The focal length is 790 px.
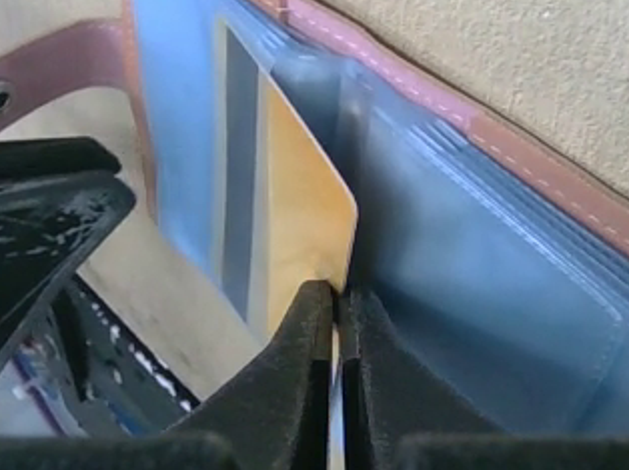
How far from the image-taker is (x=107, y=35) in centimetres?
20.0

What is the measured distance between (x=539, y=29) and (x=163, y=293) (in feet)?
0.62

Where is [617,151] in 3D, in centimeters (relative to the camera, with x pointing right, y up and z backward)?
(4.0, 1.1, -10.3)

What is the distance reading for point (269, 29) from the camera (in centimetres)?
13.9

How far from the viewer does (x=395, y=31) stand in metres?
0.13

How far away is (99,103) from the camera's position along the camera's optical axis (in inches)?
9.41

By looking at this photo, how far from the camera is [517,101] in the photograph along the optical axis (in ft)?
0.37

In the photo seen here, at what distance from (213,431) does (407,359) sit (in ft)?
0.10

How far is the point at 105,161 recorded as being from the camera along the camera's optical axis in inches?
8.14

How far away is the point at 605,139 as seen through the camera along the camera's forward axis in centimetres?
10.4

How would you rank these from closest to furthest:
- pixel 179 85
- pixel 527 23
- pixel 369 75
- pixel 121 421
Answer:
pixel 527 23 → pixel 369 75 → pixel 179 85 → pixel 121 421

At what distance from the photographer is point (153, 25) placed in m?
0.17

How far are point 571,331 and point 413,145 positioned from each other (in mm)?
37

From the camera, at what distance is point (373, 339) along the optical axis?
110mm

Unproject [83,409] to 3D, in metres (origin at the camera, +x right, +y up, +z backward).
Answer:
(-0.119, -0.089, -0.410)

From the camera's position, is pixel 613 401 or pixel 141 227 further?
pixel 141 227

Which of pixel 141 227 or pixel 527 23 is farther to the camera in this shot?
pixel 141 227

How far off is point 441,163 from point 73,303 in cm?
27.0

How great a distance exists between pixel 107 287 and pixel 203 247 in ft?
0.41

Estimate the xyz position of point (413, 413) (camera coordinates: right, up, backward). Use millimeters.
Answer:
(11, -19, -85)

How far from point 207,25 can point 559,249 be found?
0.08 m

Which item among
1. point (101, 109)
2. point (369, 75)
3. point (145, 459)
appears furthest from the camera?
point (101, 109)
